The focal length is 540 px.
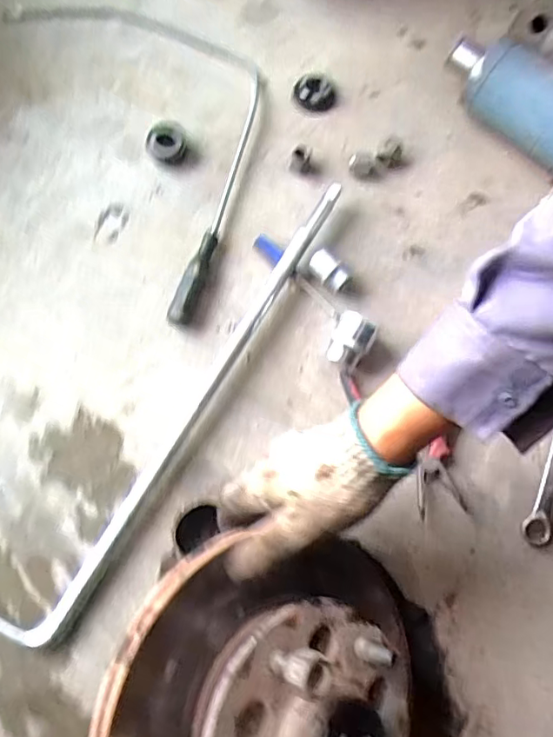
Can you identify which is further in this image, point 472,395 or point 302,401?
point 302,401

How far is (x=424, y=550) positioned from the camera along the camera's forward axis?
0.478 m

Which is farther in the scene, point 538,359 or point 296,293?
point 296,293

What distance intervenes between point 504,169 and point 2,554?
2.048 ft

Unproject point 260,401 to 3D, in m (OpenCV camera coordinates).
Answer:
(-0.015, 0.032, 0.515)

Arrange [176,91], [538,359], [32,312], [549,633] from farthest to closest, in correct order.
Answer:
[176,91], [32,312], [549,633], [538,359]

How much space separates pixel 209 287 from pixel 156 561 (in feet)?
0.848

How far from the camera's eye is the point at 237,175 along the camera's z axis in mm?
568

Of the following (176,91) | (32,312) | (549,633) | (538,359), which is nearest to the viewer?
(538,359)

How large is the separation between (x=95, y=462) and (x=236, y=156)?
346 millimetres

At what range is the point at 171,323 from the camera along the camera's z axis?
0.522 m

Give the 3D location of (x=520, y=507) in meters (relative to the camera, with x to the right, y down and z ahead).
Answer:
(0.220, 0.125, 0.487)

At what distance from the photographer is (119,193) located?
568 mm

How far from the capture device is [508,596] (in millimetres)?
476

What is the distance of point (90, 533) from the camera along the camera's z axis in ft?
1.592

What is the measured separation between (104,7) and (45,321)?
0.382m

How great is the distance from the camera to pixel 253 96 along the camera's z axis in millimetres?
590

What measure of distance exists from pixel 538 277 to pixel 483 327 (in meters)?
0.038

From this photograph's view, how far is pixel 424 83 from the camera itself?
57.7 cm

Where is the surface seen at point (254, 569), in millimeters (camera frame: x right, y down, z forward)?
(-14, 130, 349)

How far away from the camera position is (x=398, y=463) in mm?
336

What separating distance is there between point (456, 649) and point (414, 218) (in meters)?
0.408

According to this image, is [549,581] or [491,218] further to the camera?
[491,218]
